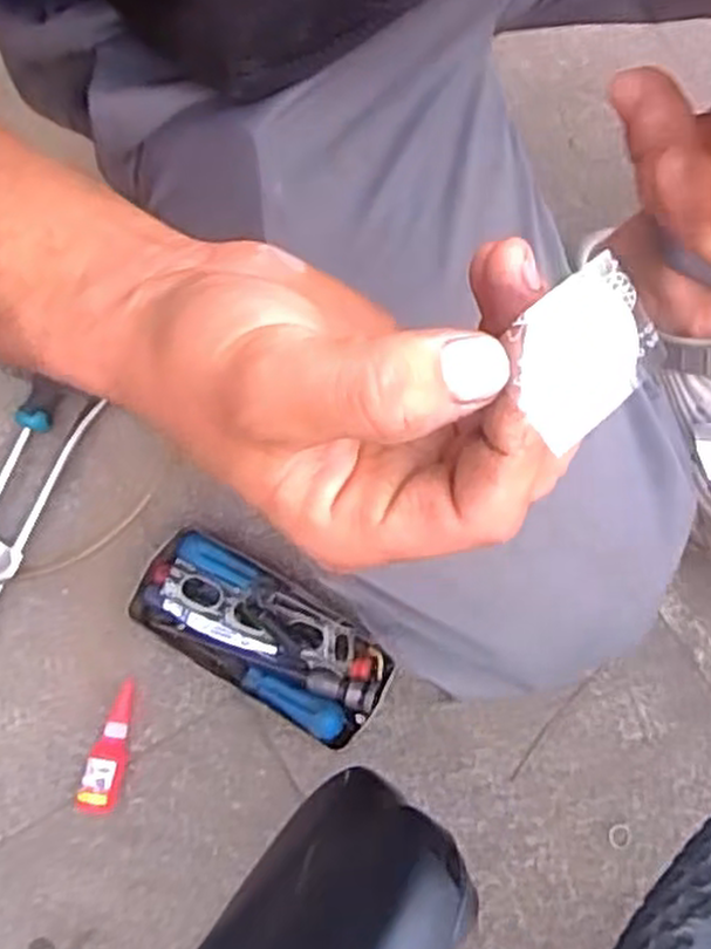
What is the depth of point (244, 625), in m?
0.636
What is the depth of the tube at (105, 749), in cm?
65.4
